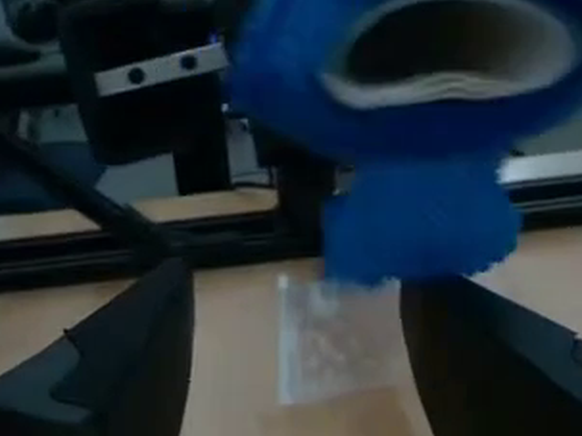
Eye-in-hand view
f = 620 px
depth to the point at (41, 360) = 67 mm
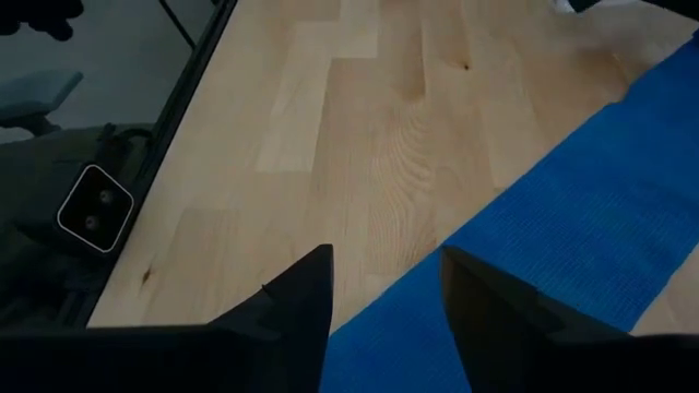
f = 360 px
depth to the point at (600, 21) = 351 mm
